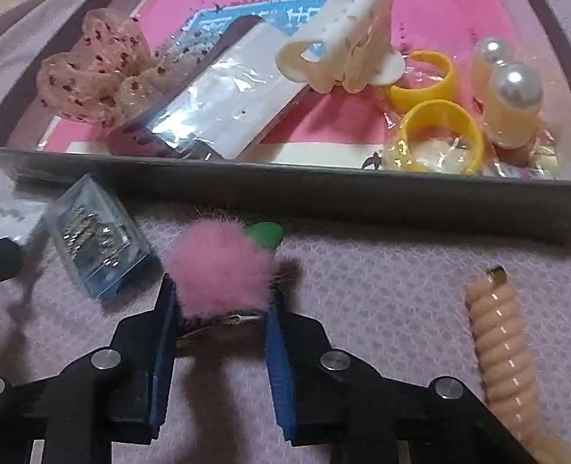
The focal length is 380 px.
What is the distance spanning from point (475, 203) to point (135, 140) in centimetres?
13.4

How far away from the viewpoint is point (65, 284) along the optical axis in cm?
15.0

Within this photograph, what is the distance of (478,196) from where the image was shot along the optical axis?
0.360 feet

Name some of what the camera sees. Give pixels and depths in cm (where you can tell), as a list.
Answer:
- peach spiral hair tie (502,343)
- box (303,193): 12.8 cm
- pink pompom hair clip (219,277): 10.5 cm

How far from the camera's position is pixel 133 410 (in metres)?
0.065

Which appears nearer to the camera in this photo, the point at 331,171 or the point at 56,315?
the point at 331,171

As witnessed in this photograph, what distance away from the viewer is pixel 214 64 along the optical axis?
16.2cm

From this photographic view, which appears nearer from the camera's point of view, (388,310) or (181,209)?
(388,310)

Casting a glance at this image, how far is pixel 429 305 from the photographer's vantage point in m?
0.121

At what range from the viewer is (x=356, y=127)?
0.162 m

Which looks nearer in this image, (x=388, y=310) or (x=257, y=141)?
(x=388, y=310)

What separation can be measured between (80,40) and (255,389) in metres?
0.260

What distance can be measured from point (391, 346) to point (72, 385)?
0.094 m

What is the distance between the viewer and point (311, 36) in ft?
0.424

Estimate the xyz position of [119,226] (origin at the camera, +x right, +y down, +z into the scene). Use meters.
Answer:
(-0.062, -0.001, 0.134)

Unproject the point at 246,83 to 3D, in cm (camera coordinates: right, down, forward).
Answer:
(-1.6, -6.5, 15.9)

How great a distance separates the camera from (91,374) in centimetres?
6.8
